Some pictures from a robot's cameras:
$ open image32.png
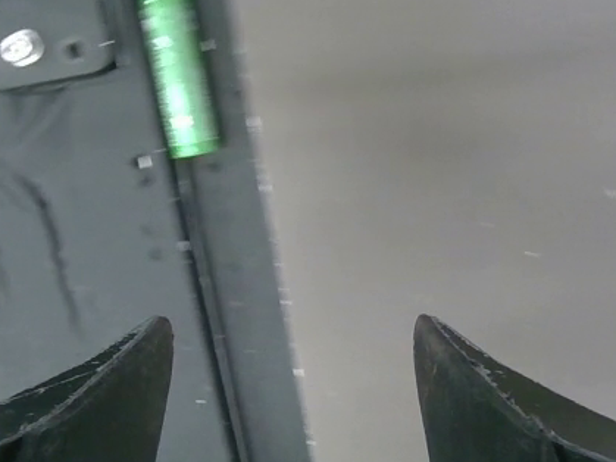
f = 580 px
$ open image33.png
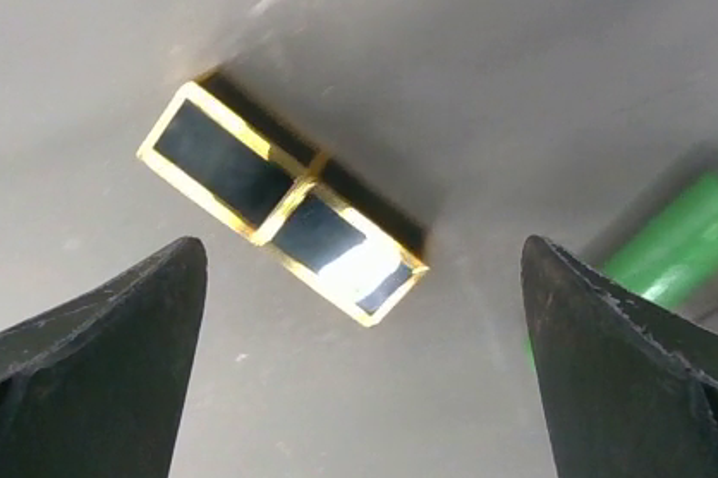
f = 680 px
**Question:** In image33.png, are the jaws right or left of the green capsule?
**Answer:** left

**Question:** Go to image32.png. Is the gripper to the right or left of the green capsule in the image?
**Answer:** right

